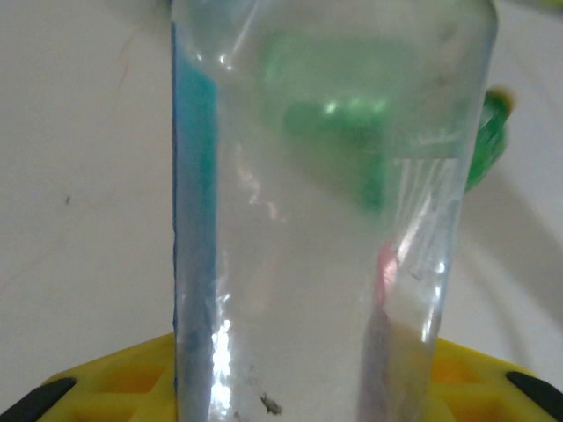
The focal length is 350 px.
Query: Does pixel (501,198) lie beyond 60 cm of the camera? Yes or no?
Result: No.
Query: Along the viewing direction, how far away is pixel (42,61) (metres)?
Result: It's 0.195 m away.
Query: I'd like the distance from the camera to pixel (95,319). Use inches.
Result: That's 6.7 in.
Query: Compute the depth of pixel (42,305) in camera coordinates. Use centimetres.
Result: Somewhere near 16.4 cm.
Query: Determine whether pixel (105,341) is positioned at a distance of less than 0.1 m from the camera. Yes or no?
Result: No.
